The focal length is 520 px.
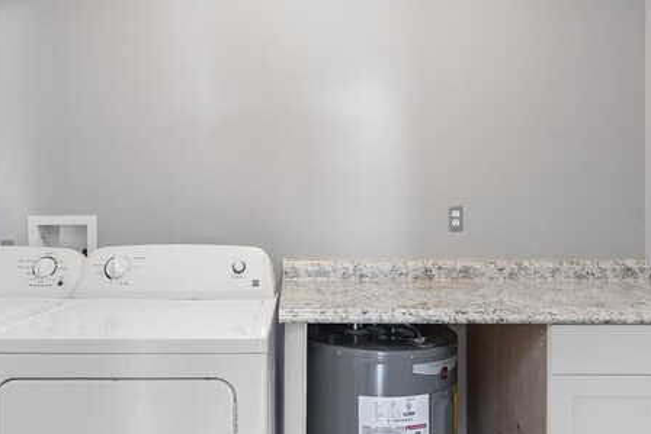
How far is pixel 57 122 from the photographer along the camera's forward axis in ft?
6.62

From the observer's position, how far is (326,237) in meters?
2.09

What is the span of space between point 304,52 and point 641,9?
1.35 metres

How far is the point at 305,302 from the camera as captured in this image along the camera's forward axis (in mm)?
1479

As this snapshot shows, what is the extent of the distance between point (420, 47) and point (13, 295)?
5.82 ft

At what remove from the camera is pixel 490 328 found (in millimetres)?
1931

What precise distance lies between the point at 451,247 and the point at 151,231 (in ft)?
3.93

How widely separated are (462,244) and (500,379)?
0.56m

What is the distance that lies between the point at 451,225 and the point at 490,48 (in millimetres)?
721

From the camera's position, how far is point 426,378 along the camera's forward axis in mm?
1546

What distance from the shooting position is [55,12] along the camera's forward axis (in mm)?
2021

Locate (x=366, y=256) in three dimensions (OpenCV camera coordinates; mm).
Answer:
(162, 158, 2101)

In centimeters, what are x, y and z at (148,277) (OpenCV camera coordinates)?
(-61, 21, 175)

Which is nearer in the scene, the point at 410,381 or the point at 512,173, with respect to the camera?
the point at 410,381

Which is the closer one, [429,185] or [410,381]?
[410,381]

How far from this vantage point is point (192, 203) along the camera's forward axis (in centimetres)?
205

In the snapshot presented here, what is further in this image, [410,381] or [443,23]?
[443,23]

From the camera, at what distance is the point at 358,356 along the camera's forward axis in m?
1.53

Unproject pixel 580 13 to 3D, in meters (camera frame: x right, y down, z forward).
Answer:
(1.01, -0.81, 2.18)

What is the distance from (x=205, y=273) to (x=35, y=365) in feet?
2.30

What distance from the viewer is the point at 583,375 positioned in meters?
1.39
